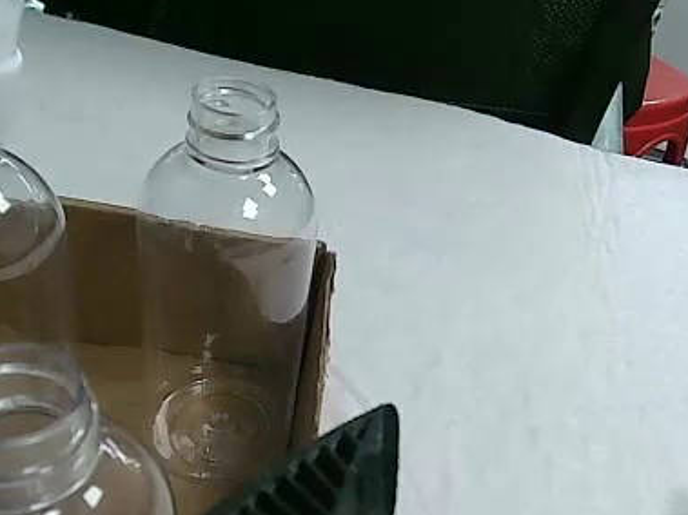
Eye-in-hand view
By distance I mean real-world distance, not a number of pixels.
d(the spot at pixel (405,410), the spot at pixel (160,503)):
14.1 cm
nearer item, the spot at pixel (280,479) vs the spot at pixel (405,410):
The spot at pixel (280,479)
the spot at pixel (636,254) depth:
35.1 cm
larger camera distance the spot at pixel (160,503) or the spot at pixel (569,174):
The spot at pixel (569,174)
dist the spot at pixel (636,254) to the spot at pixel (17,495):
29.8 cm
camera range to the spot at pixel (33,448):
10.6 cm
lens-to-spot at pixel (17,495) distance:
10.8 cm
